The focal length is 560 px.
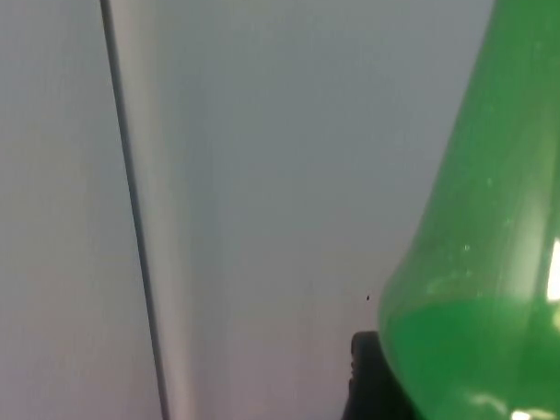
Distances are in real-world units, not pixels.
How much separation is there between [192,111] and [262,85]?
1.23 inches

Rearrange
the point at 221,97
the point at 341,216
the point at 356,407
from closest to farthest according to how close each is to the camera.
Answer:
the point at 356,407, the point at 221,97, the point at 341,216

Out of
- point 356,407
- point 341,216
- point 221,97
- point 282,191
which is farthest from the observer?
point 341,216

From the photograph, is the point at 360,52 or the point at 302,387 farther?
the point at 302,387

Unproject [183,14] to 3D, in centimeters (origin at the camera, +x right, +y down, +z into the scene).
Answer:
(-3.4, -7.0, 20.4)

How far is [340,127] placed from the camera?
0.245 metres

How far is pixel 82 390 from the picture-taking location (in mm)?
211

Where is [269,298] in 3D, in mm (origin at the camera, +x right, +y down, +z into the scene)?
(-5, 39, 248)

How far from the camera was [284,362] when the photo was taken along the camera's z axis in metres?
0.263

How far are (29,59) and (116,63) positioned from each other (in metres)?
0.029

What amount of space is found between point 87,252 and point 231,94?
0.079 meters

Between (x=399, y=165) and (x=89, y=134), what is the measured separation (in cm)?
14.2

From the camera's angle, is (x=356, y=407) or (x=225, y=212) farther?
(x=225, y=212)

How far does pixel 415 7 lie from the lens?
0.798 ft

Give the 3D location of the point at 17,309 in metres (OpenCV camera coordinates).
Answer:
(-0.088, 0.033, 0.191)

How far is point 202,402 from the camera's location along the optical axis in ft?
0.794

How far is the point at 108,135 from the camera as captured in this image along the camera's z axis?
0.653ft

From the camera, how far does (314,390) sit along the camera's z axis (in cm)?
27.9

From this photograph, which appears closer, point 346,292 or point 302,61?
point 302,61

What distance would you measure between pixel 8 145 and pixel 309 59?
0.383 feet

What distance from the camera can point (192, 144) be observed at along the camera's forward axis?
21.4cm

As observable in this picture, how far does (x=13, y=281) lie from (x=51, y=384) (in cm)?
4.2

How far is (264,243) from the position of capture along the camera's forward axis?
0.785 ft
